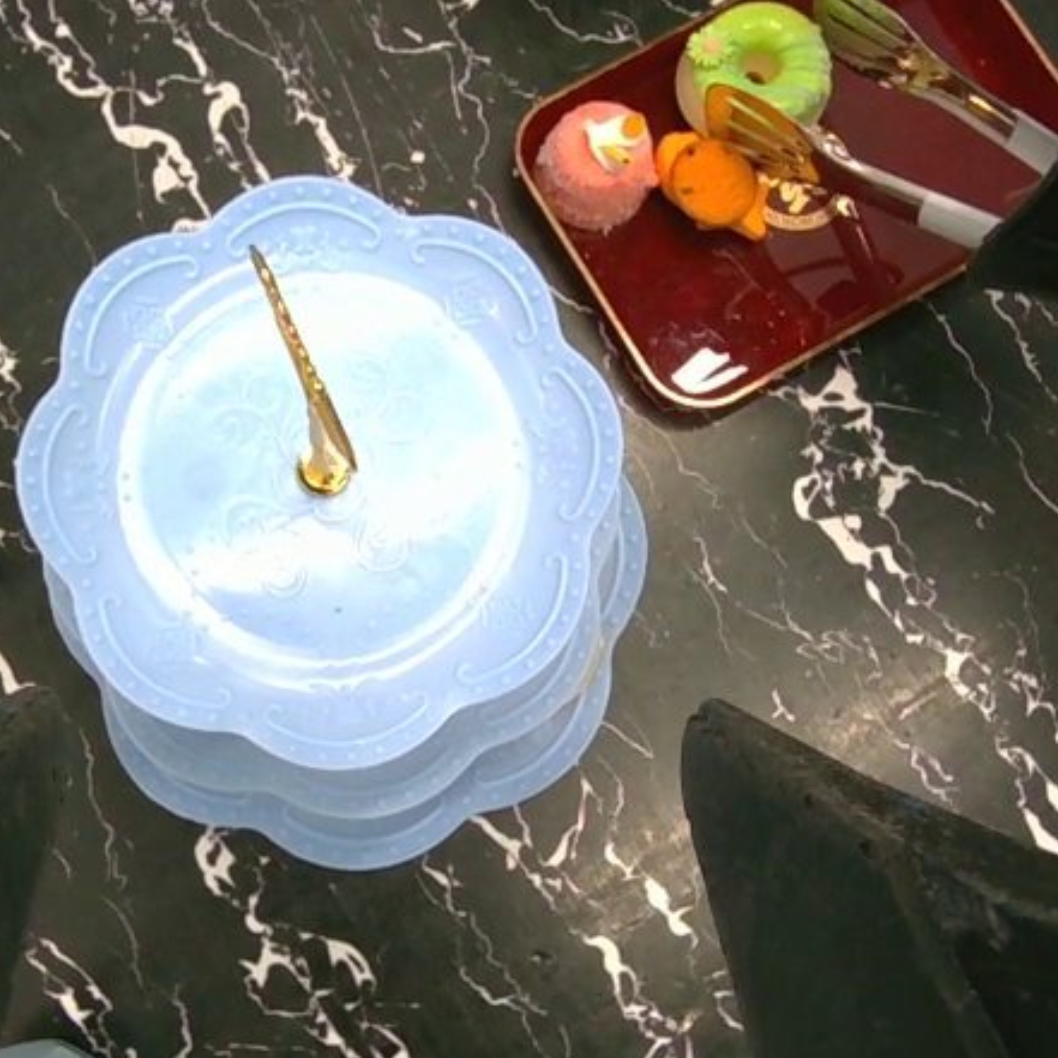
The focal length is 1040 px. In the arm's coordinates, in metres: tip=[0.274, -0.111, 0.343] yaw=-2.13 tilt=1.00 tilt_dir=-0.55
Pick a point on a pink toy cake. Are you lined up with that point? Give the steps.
Pink toy cake: pixel (593, 169)
Going straight down, the gripper lands at: (384, 706)
Gap right in the image ≈ 0.091 m
Gap up in the image ≈ 0.242 m
Image right, in the arm's axes = (cos(yaw), sin(yaw)) = (cos(-2.13), sin(-2.13)) = (-0.531, -0.848)
Image up, in the arm's axes = (-sin(yaw), cos(yaw)) = (0.848, -0.531)
Move = gap right × image right + gap up × image up = 0.091 × (-0.531, -0.848) + 0.242 × (0.848, -0.531) = (0.157, -0.206) m
Goal = tip + move = (0.274, -0.111) + (0.157, -0.206) = (0.431, -0.317) m
Distance to move = √(0.157² + (-0.206)²) = 0.259 m
Lined up (within 0.02 m)? 0.259 ≥ 0.02, so no
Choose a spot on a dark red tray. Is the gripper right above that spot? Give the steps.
Dark red tray: pixel (713, 293)
Going straight down, the gripper lands at: (384, 706)
Gap right in the image ≈ 0.152 m
Gap up in the image ≈ 0.194 m
Image right, in the arm's axes = (cos(yaw), sin(yaw)) = (cos(-2.13), sin(-2.13)) = (-0.531, -0.848)
Image up, in the arm's axes = (-sin(yaw), cos(yaw)) = (0.848, -0.531)
Move = gap right × image right + gap up × image up = 0.152 × (-0.531, -0.848) + 0.194 × (0.848, -0.531) = (0.084, -0.232) m
Goal = tip + move = (0.274, -0.111) + (0.084, -0.232) = (0.358, -0.343) m
Distance to move = √(0.084² + (-0.232)²) = 0.247 m
Lined up (within 0.02 m)? 0.247 ≥ 0.02, so no
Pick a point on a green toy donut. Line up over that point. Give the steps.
Green toy donut: pixel (754, 53)
Going straight down, the gripper lands at: (384, 706)
Gap right in the image ≈ 0.166 m
Gap up in the image ≈ 0.297 m
Image right, in the arm's axes = (cos(yaw), sin(yaw)) = (cos(-2.13), sin(-2.13)) = (-0.531, -0.848)
Image up, in the arm's axes = (-sin(yaw), cos(yaw)) = (0.848, -0.531)
Move = gap right × image right + gap up × image up = 0.166 × (-0.531, -0.848) + 0.297 × (0.848, -0.531) = (0.164, -0.298) m
Goal = tip + move = (0.274, -0.111) + (0.164, -0.298) = (0.438, -0.409) m
Distance to move = √(0.164² + (-0.298)²) = 0.340 m
Lined up already (within 0.02 m)? 0.340 ≥ 0.02, so no
